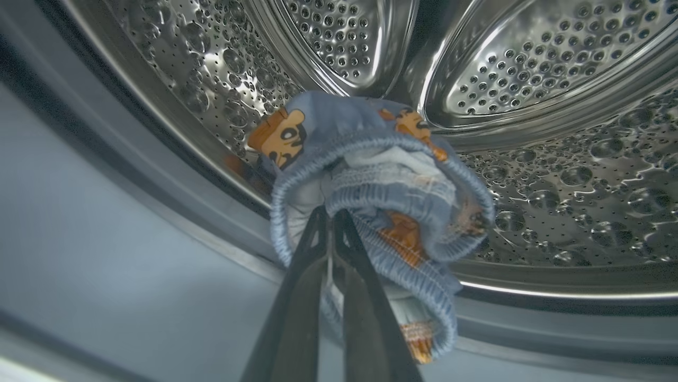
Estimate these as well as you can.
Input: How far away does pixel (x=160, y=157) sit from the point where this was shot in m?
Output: ~0.136 m
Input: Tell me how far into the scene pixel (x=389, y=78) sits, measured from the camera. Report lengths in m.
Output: ~0.346 m
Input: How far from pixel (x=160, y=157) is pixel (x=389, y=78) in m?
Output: ~0.297 m
